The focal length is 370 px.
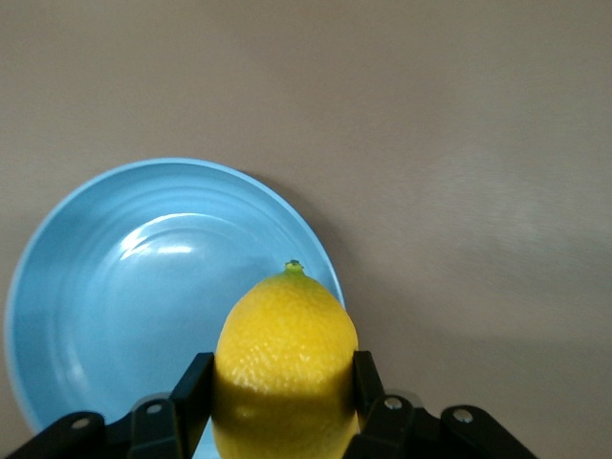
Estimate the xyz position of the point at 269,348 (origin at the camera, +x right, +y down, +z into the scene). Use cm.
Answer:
(-1.4, 4.1, 12.8)

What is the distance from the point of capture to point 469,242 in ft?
0.699

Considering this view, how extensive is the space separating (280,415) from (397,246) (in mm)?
126

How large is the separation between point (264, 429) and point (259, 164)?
0.488 feet

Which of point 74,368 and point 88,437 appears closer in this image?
point 88,437

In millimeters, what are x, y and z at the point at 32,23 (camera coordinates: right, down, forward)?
(-178, -134, 237)

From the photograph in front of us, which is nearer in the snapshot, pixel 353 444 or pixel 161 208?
pixel 353 444

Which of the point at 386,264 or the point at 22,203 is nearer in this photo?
the point at 386,264

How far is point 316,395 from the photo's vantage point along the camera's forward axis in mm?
124

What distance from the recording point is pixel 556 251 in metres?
0.209

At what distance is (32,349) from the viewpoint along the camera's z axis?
207 millimetres

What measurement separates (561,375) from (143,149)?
0.283 meters

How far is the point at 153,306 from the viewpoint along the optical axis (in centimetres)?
22.1

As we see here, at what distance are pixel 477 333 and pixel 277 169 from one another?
0.152 metres

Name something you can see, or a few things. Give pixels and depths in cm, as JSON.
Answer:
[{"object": "blue plate", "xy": [116, 288], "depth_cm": 22.1}, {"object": "yellow lemon", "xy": [285, 367], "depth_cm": 12.5}]

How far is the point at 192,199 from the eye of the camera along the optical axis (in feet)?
0.690

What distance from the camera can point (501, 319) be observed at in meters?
0.212

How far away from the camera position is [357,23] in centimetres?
21.7
